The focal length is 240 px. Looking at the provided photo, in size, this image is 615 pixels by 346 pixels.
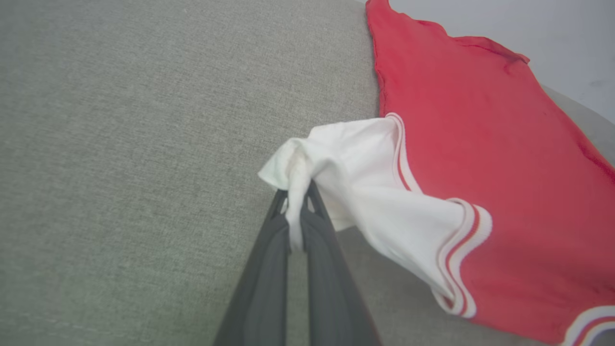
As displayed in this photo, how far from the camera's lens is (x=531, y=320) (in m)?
0.155

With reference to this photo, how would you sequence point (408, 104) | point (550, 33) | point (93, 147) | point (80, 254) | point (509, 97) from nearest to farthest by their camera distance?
1. point (80, 254)
2. point (93, 147)
3. point (408, 104)
4. point (509, 97)
5. point (550, 33)

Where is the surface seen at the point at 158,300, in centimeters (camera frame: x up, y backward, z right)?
(-6.8, -11.5, -7.3)

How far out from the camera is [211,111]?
16.5 cm

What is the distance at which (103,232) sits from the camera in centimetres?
12.0

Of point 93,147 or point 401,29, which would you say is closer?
point 93,147

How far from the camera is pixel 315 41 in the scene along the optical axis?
0.242 m

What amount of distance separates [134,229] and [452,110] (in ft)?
0.974

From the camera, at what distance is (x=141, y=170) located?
137 millimetres

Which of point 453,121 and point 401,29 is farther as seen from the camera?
point 401,29

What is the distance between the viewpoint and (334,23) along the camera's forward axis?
0.918ft

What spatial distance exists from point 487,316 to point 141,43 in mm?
322

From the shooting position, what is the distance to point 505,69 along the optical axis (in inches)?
14.05

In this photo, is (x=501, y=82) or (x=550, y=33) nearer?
(x=501, y=82)

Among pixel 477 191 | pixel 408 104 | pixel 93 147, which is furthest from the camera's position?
pixel 408 104

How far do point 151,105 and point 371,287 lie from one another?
0.186 m

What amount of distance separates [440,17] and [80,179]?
0.697 m

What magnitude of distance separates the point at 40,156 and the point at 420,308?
0.802ft

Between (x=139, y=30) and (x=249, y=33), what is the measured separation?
92 mm

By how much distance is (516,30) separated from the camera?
0.526m

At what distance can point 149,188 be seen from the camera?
0.441ft

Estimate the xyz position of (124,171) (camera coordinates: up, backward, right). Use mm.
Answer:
(-4, -135, -105)

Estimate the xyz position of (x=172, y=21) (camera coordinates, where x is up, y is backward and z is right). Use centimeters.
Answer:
(12.9, -20.6, -11.8)
